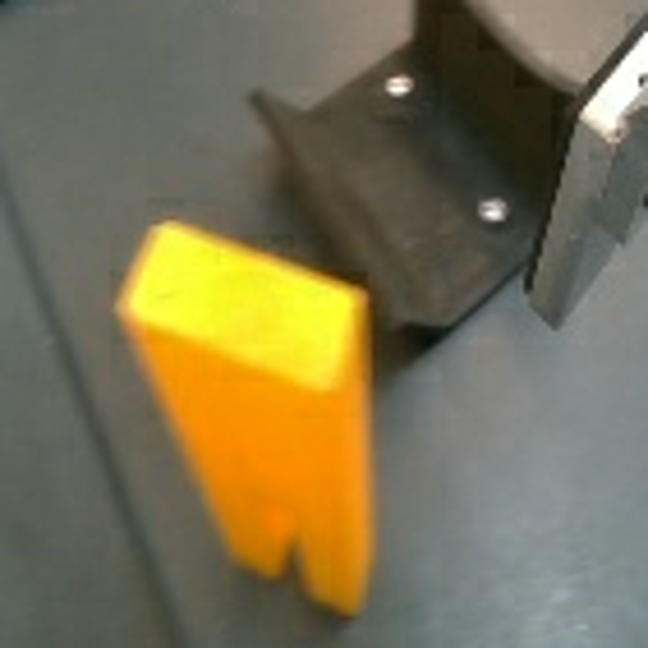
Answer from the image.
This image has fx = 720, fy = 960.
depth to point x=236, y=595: 29 cm
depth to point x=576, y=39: 39 cm
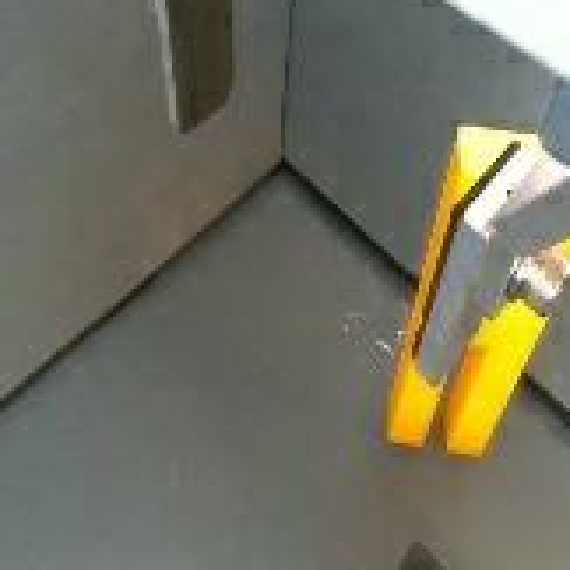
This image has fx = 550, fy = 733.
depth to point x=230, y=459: 30 cm
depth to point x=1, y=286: 31 cm
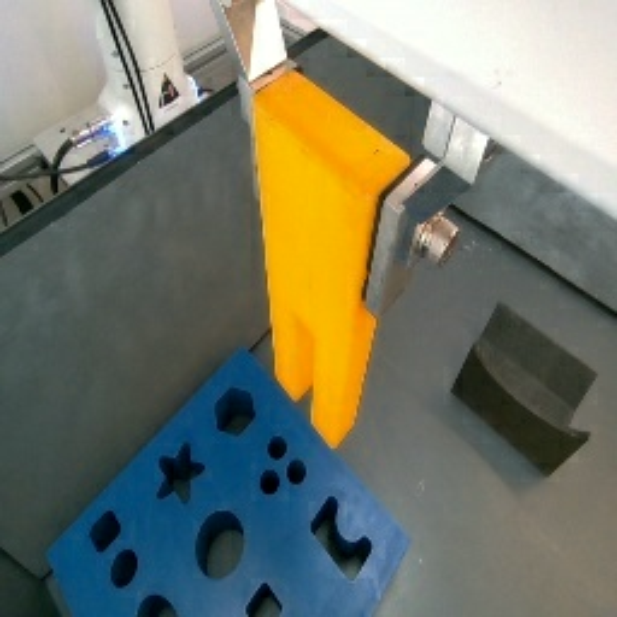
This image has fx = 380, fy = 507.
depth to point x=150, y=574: 32 cm
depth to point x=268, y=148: 14 cm
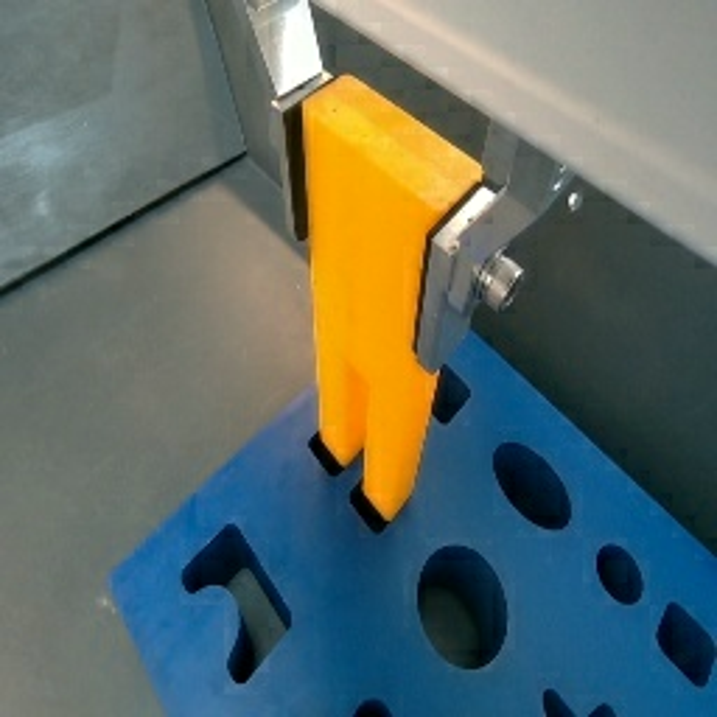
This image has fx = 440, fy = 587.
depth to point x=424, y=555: 22 cm
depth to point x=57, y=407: 30 cm
